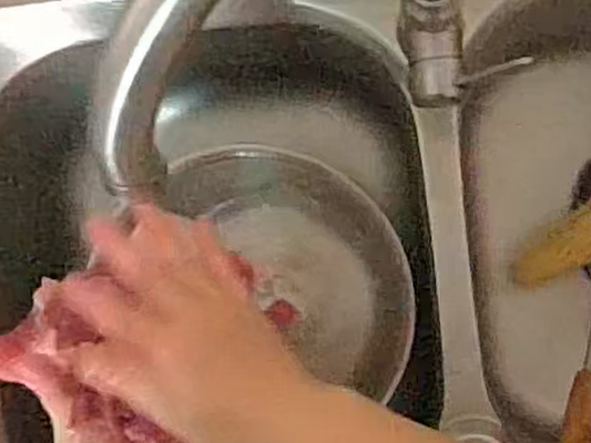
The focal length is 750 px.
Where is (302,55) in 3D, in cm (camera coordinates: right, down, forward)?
(0.9, -15.1, 72.8)

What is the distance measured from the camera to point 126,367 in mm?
392

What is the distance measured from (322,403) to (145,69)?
0.21 m

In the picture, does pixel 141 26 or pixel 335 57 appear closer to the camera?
pixel 141 26

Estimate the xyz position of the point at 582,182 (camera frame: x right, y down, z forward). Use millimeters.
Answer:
(277, -40, 701)

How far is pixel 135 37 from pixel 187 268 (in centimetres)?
19.3

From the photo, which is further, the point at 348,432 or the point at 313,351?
the point at 313,351

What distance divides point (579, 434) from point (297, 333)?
0.934 ft

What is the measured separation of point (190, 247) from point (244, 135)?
0.33 metres

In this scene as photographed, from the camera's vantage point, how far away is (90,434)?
45.7 cm

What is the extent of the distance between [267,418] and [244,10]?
321 millimetres

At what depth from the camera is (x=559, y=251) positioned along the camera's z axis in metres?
0.65

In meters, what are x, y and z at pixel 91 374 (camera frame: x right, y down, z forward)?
(-0.099, 0.077, 0.389)

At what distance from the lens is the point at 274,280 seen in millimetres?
716

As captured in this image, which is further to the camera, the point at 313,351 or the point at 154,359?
the point at 313,351

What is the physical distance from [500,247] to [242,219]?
0.801 ft

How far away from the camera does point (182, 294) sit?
41.8 centimetres

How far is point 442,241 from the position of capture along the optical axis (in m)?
0.57

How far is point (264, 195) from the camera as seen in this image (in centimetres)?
70.8

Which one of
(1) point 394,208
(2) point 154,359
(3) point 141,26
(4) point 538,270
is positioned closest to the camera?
(3) point 141,26

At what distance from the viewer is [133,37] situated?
0.851 ft

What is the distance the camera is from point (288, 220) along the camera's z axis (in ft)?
2.32

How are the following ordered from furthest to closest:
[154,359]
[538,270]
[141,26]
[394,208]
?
[394,208] > [538,270] > [154,359] > [141,26]
